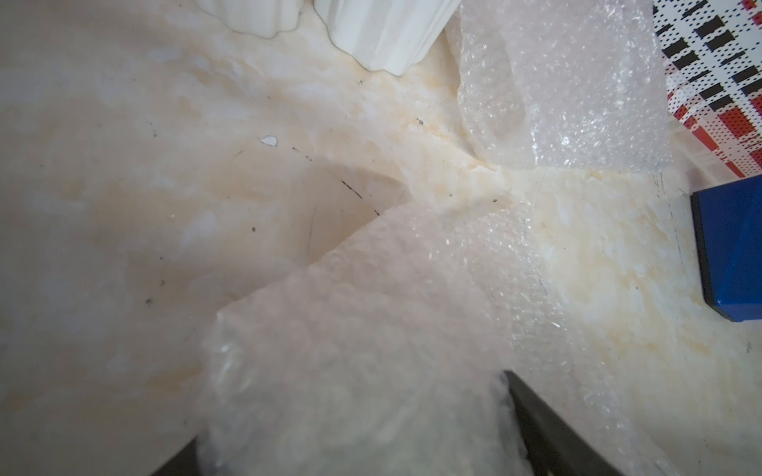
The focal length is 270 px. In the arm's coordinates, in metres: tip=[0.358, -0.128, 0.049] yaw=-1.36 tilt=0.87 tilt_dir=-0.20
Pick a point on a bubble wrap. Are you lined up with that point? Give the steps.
Bubble wrap: at (562, 91)
Spot straight below the gripper: (351, 371)
Offset right in the image ~ 0.110 m
Offset up in the image ~ 0.147 m
Image right, in the arm's axes = (cos(yaw), sin(yaw)) = (cos(-1.36), sin(-1.36)) = (0.209, -0.978)
Image up, in the arm's axes = (-sin(yaw), cos(yaw)) = (0.978, 0.209)
Move = offset right * image right + offset up * image up = 0.110 * (0.209, -0.978) + 0.147 * (0.978, 0.209) = (0.167, -0.077) m
New position = tip + move = (0.358, -0.128) + (0.167, -0.077) = (0.525, -0.205) m
Length of the move = sqrt(0.167**2 + (-0.077)**2) = 0.184 m
Lined up (within 0.02 m)? 0.184 >= 0.02, so no
